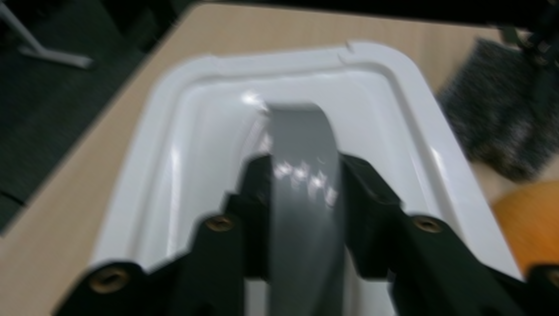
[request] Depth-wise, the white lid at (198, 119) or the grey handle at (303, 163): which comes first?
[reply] The grey handle.
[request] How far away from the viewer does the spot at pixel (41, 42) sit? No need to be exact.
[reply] ~174 cm.
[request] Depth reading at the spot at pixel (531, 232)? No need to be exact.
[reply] ~17 cm.
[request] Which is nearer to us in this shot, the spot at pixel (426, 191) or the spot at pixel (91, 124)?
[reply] The spot at pixel (426, 191).
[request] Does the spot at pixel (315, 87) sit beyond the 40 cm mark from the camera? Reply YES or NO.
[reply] NO.
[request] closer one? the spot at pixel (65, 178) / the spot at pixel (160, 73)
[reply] The spot at pixel (65, 178).
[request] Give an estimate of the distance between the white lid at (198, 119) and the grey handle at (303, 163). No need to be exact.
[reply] ~14 cm.
